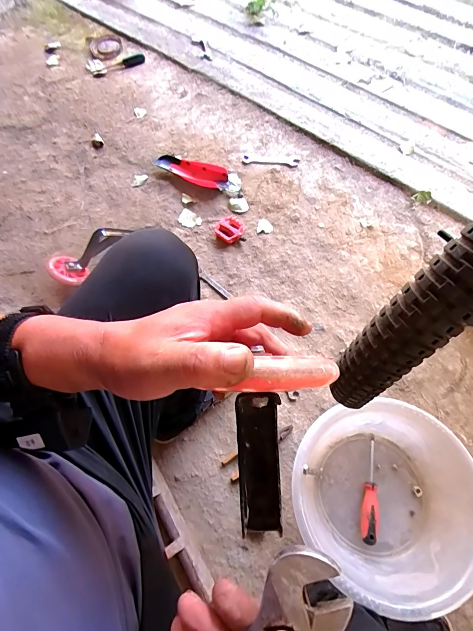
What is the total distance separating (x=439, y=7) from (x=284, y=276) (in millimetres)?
1251

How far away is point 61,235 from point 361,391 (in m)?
0.99

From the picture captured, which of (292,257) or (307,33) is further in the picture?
(307,33)

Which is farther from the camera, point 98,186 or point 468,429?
point 98,186

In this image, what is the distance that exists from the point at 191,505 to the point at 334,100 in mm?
1258

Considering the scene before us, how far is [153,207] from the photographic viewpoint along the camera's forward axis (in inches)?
40.53

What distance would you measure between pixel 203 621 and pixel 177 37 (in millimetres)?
1635

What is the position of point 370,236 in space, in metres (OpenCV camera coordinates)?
(0.380, -0.224, 0.948)

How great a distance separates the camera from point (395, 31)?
120.4cm

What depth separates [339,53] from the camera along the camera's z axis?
3.849ft

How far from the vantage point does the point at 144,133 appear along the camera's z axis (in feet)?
3.72

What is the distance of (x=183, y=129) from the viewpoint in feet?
3.67

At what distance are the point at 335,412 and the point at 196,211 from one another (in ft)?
2.29

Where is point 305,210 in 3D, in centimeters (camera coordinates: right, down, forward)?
(20.3, -30.9, 98.2)

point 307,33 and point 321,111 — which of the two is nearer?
point 321,111

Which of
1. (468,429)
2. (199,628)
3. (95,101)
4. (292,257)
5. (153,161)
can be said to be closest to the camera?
(199,628)

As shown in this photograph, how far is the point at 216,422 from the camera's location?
773mm

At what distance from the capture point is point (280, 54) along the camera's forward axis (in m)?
1.20

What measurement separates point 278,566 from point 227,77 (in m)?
1.36

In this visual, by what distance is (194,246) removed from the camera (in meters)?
0.97

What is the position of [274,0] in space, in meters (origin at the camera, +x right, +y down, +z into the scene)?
(0.138, -1.147, 1.214)

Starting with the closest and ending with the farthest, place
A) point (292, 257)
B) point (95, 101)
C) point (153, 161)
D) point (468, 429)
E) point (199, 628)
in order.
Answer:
1. point (199, 628)
2. point (468, 429)
3. point (292, 257)
4. point (153, 161)
5. point (95, 101)

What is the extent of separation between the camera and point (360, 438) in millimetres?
744
